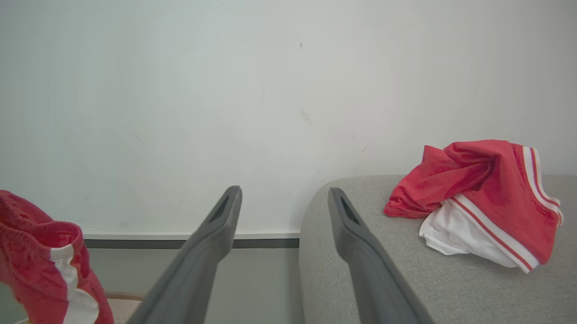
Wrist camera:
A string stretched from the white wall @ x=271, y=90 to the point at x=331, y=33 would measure 6.8 inches.
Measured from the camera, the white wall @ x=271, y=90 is 20.1 inches away.
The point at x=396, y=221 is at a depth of 12.7 inches.
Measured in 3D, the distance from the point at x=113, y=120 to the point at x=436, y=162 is 27.2 inches.
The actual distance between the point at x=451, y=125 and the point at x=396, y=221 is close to 16.1 inches.
